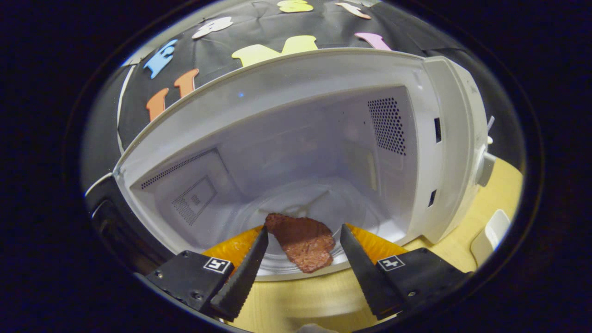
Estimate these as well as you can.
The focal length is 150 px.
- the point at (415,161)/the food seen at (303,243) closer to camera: the point at (415,161)
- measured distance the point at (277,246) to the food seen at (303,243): 4.3 centimetres
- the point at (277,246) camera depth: 19.1 centimetres
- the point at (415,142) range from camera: 9.4 centimetres
